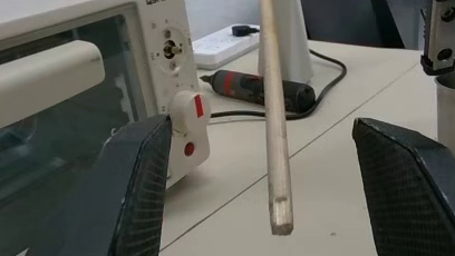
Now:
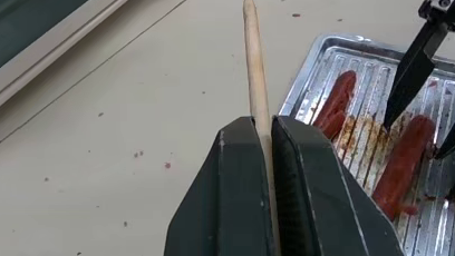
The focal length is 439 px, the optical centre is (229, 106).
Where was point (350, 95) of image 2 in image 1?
out of view
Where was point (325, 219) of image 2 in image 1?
on the gripper
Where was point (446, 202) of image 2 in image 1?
out of view
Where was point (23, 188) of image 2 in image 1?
out of view
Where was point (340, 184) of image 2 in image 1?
on the gripper
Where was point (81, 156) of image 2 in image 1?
out of view
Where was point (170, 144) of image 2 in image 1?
out of view
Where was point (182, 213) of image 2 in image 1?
on the gripper
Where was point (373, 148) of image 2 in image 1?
out of view
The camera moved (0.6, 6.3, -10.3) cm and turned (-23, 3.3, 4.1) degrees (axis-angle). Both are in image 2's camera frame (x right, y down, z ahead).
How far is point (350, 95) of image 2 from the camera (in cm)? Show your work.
Same point in image 1: out of view, so can't triangulate
Estimated depth ≈ 33.4 cm
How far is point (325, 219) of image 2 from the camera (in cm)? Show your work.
Same point in image 1: it moves with the camera, so can't triangulate
Estimated depth ≈ 6.4 cm
